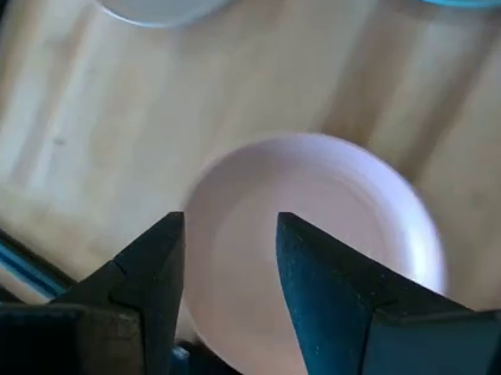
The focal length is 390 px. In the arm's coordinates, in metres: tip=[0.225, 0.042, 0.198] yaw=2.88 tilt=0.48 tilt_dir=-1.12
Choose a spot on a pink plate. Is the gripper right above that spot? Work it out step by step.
Pink plate: at (308, 175)
Where the gripper would land: (299, 187)
Error right in the picture ~ 0.007 m
Error up in the picture ~ 0.010 m
Picture right, in the arm's axes = (cos(yaw), sin(yaw)) = (cos(2.88), sin(2.88)) = (-0.966, 0.259)
Picture up, in the arm's axes = (-sin(yaw), cos(yaw)) = (-0.259, -0.966)
Move = error right * picture right + error up * picture up = 0.007 * (-0.966, 0.259) + 0.010 * (-0.259, -0.966) = (-0.009, -0.008) m
Goal = tip + move = (0.225, 0.042) + (-0.009, -0.008) = (0.216, 0.034) m
Distance to move = sqrt((-0.009)**2 + (-0.008)**2) = 0.012 m
Lined up (within 0.02 m)? 0.012 < 0.02, so yes
